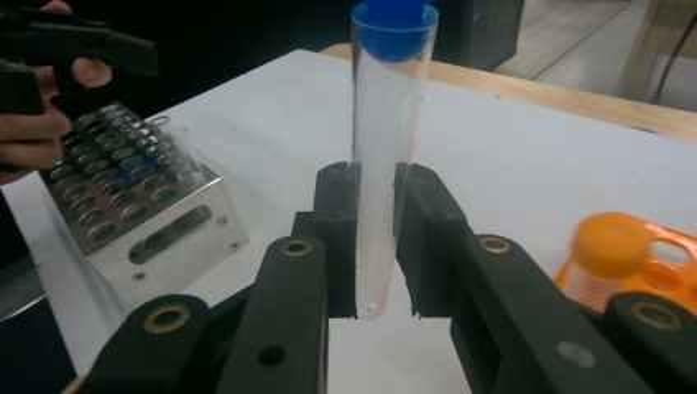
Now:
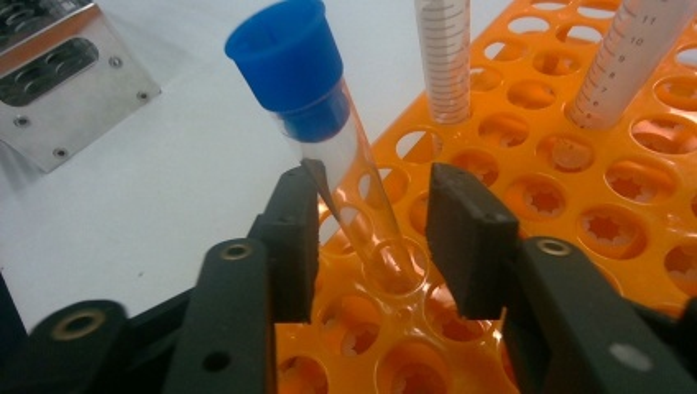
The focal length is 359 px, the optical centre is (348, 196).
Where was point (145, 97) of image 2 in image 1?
[236, 246]
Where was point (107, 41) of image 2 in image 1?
[221, 205]
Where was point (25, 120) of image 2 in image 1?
[142, 275]
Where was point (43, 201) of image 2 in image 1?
hidden
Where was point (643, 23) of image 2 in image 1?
out of view
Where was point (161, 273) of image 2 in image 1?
out of view
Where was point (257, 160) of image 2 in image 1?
[354, 333]
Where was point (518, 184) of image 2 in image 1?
out of view
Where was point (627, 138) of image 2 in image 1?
out of view
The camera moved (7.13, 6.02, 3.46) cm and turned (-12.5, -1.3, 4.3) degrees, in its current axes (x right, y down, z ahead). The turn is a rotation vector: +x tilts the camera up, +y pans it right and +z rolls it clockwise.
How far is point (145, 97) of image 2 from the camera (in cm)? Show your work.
Match in image 1: (236, 246)
Lens distortion: small
Without the rotation = (236, 246) rotated by (12.5, 1.3, -4.3) degrees = (247, 175)
Disparity in x = 247 − 145 = 102 px
Pixels from centre = 247 − 348 = -101 px
Depth = (focal length × move right − pixels from centre × move ahead) / disparity = (359 × 7.13 − (-101) × 3.46) / 102 = (2559.67 − (-349.46)) / 102 = 2909.13 / 102 = 28.5 cm
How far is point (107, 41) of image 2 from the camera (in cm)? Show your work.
Match in image 1: (221, 205)
Lens distortion: small
Without the rotation = (221, 205) rotated by (12.5, 1.3, -4.3) degrees = (226, 136)
Disparity in x = 226 − 107 = 119 px
Pixels from centre = 226 − 348 = -122 px
Depth = (focal length × move right − pixels from centre × move ahead) / disparity = (359 × 7.13 − (-122) × 3.46) / 119 = (2559.67 − (-422.12)) / 119 = 2981.79 / 119 = 25.1 cm
